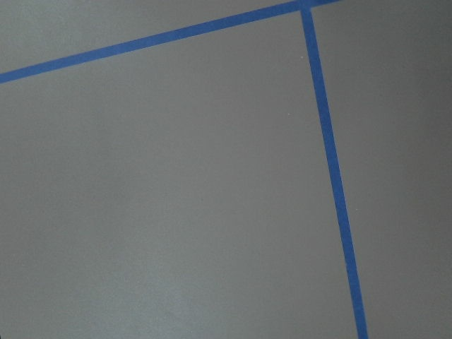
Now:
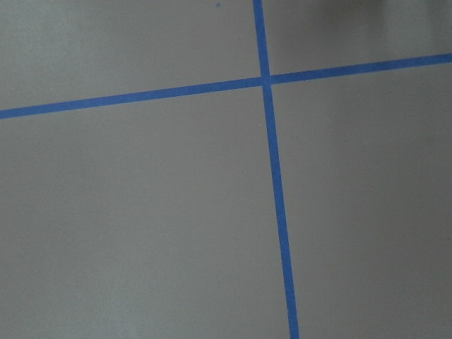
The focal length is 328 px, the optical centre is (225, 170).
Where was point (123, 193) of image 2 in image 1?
[153, 150]
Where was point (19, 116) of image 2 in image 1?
[32, 75]
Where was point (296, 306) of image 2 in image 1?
[355, 258]
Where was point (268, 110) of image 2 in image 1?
[309, 39]
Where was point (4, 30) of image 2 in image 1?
out of view
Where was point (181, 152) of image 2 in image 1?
[213, 97]
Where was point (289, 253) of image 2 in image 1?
[343, 200]
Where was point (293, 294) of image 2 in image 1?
[350, 245]
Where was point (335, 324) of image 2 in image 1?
[399, 275]
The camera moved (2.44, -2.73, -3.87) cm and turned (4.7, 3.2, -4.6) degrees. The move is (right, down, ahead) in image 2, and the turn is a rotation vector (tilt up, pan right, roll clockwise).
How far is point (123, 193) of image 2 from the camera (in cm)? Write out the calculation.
In image 1: (153, 150)
Lens distortion: small
With the camera's turn undone = (153, 150) rotated by (-4.7, -3.2, 4.6) degrees = (135, 170)
Parallax in y = 170 − 193 = -23 px
Pixels from centre = 170 − 170 = 0 px
Depth = (focal length × move down − pixels from centre × move ahead) ÷ parallax = (328 × (-2.73) − 0 × (-3.87)) ÷ (-23) = (-895.44 − 0) ÷ (-23) = -895.44 ÷ (-23) = 38.9 cm
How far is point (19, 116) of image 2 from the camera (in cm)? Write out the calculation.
In image 1: (32, 75)
Lens distortion: small
With the camera's turn undone = (32, 75) rotated by (-4.7, -3.2, 4.6) degrees = (19, 85)
Parallax in y = 85 − 116 = -31 px
Pixels from centre = 85 − 170 = -85 px
Depth = (focal length × move down − pixels from centre × move ahead) ÷ parallax = (328 × (-2.73) − (-85) × (-3.87)) ÷ (-31) = (-895.44 − 328.95) ÷ (-31) = -1224.39 ÷ (-31) = 39.5 cm
